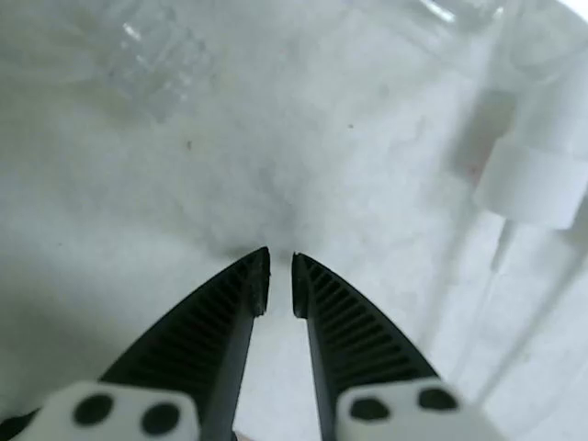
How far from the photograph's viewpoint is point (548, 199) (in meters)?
0.099

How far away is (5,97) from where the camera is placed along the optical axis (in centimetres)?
11.3

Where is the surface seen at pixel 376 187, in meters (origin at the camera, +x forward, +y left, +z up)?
(0.123, -0.022, 0.010)

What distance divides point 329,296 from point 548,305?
0.081m

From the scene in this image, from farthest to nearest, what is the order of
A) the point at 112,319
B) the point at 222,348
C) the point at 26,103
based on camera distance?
the point at 112,319, the point at 26,103, the point at 222,348

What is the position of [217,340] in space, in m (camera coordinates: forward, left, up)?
(0.091, 0.019, -0.026)

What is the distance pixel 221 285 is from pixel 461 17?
9.2 cm

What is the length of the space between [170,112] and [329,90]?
0.044 m

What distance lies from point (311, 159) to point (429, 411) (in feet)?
0.234

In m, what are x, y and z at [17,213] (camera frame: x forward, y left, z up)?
(0.126, 0.087, 0.002)

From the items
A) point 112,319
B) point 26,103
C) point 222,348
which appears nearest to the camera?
point 222,348

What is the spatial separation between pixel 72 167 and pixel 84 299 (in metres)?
0.046

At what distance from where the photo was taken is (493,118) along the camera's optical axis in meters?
0.115

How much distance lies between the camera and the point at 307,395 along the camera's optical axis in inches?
6.19

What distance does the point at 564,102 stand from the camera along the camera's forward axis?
0.336ft

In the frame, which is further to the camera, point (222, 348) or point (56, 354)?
point (56, 354)

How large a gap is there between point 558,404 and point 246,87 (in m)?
0.161

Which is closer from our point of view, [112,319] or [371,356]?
[371,356]

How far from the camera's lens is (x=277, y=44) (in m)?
0.107

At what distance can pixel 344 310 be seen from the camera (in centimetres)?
10.5

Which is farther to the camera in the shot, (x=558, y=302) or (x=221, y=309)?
(x=558, y=302)

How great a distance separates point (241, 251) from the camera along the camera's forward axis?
13.2 centimetres

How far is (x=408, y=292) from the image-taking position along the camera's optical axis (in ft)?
0.451
